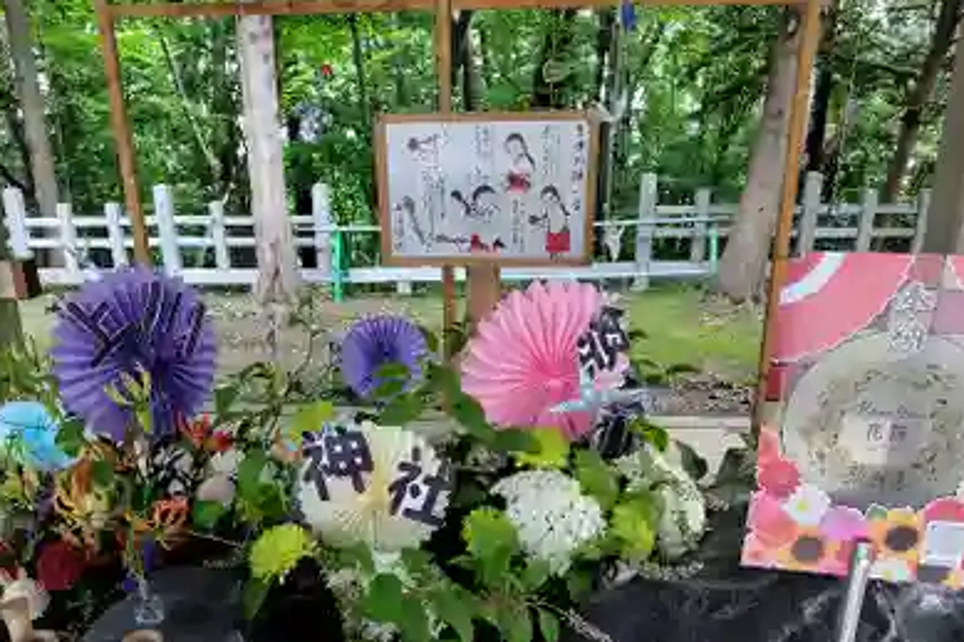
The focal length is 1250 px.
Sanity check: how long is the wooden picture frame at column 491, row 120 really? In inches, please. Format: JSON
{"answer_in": 19.4}
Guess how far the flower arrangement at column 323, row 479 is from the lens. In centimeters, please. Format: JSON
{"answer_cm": 154.3}
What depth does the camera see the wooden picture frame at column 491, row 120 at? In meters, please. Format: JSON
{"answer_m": 2.732}
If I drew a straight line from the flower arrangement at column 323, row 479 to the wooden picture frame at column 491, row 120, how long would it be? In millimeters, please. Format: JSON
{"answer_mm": 1436}
